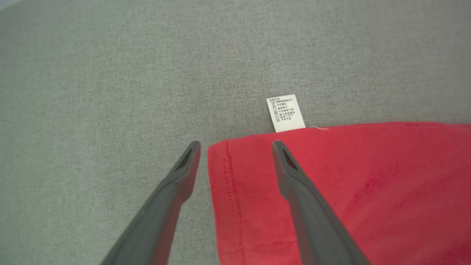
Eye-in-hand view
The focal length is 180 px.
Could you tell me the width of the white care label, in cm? 2
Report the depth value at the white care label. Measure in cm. 14
